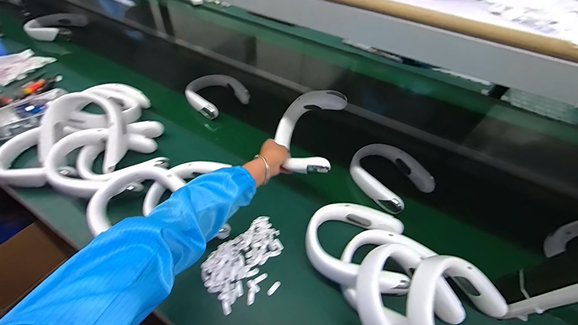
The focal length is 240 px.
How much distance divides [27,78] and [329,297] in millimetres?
1173

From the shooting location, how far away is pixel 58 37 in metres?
1.045

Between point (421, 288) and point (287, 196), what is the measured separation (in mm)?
385

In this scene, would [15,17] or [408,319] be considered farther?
[15,17]

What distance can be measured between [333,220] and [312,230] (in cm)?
10.1

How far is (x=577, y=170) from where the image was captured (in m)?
1.461

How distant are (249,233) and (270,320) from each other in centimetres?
18.7

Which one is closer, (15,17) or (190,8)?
(15,17)

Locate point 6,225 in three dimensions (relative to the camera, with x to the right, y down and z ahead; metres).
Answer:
(-1.178, 0.262, 1.021)

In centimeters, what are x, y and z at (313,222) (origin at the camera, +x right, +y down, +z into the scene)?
(5.6, 13.3, 54.6)

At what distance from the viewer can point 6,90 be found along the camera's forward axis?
0.771 m

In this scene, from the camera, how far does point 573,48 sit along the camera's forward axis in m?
0.246

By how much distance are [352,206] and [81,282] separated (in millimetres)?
505

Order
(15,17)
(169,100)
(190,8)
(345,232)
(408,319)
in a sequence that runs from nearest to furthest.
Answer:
1. (408,319)
2. (345,232)
3. (169,100)
4. (15,17)
5. (190,8)

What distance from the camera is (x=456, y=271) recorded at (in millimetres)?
463

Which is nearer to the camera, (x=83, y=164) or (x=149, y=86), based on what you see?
(x=83, y=164)

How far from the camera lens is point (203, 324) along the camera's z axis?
546 millimetres

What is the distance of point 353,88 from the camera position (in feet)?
6.704

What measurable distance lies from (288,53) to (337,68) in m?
0.431

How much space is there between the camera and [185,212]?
381 mm

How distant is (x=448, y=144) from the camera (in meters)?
0.874

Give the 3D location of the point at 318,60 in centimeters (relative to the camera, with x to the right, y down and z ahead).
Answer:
(24.3, -84.6, 202.5)

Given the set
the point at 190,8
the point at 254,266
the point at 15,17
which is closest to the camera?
the point at 254,266
